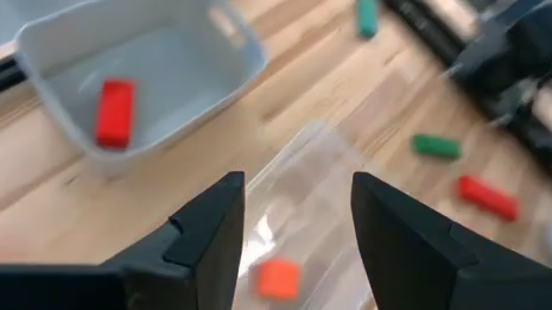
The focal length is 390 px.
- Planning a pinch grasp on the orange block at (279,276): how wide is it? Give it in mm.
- 38 mm
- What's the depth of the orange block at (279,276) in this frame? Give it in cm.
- 35.1 cm
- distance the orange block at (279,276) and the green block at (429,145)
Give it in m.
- 0.290 m
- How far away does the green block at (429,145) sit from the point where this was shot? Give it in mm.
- 520 mm
